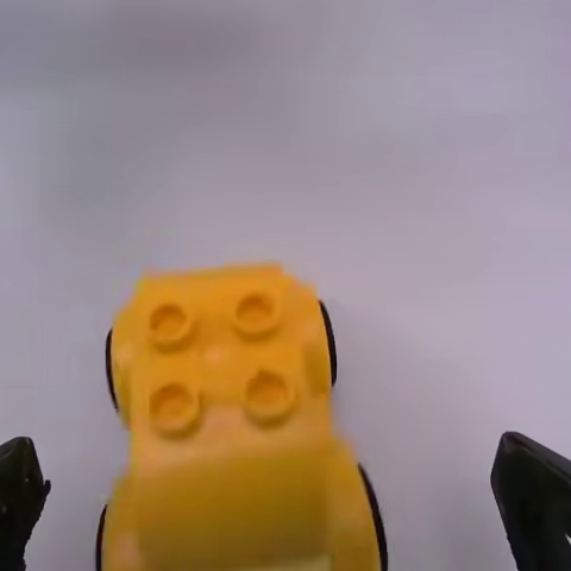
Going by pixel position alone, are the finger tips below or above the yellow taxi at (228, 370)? Below
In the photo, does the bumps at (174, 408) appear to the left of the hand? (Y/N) Y
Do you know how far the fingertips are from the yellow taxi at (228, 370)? Approximately 2.4 cm
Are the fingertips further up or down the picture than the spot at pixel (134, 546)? Up
